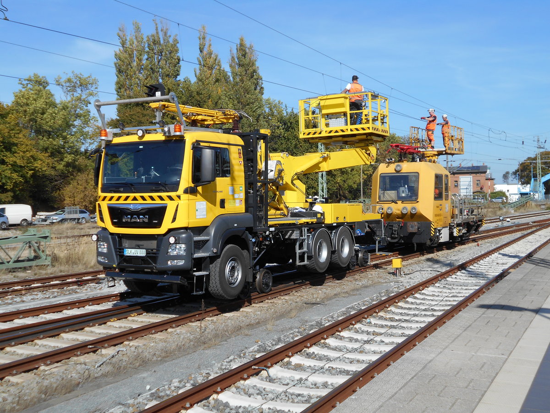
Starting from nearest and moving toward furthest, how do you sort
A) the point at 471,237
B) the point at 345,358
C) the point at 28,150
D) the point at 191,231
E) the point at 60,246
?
the point at 345,358 → the point at 191,231 → the point at 60,246 → the point at 471,237 → the point at 28,150

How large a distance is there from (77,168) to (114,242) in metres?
47.4

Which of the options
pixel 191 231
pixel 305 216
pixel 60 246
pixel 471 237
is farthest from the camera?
pixel 471 237

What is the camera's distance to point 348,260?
1355 cm

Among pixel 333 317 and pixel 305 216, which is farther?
pixel 305 216

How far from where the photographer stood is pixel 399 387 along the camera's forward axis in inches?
209

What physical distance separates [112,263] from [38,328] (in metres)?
1.52

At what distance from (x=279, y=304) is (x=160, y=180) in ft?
11.6

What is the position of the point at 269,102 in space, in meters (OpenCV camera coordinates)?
(-0.46, -8.98, 43.47)

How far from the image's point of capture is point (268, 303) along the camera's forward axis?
1017 centimetres

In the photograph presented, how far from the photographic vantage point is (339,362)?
640cm

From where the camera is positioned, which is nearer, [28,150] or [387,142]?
[28,150]

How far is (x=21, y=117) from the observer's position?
4572cm

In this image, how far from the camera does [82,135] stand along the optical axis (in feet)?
177

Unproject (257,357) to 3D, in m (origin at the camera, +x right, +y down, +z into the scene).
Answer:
(-0.23, 1.96, 6.51)

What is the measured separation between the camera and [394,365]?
237 inches

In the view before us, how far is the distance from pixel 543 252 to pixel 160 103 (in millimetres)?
15918

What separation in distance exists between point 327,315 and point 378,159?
1728 inches

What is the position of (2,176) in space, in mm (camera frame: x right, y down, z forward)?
(-21098, -2285, 38844)

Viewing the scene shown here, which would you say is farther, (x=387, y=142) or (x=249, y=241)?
(x=387, y=142)

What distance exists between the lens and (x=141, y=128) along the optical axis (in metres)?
8.88

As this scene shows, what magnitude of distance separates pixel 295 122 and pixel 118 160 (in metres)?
32.5

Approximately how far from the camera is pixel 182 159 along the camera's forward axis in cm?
834
